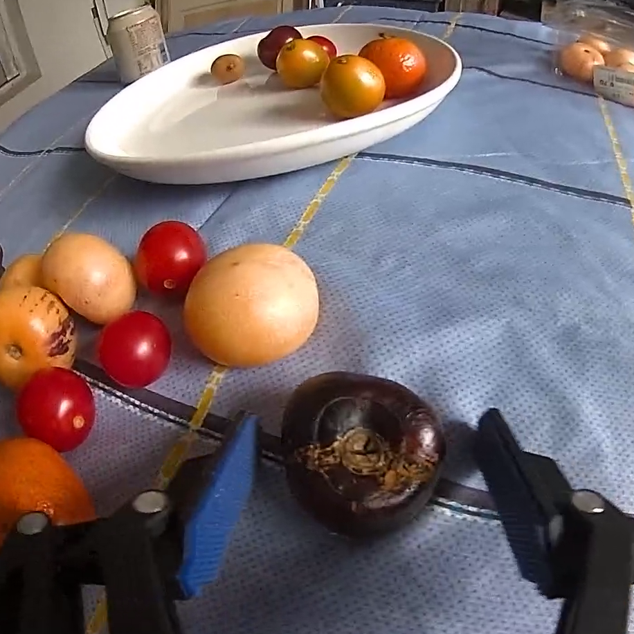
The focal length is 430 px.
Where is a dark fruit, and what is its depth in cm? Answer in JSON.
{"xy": [363, 439], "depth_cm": 10.7}
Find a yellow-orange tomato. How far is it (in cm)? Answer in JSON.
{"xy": [351, 86], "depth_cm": 21.8}
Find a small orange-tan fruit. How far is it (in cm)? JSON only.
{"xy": [578, 59], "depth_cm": 29.7}
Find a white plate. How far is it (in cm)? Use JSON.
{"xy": [174, 124], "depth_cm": 27.1}
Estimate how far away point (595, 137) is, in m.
0.240
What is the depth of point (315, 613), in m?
0.093
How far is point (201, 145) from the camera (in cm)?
24.1
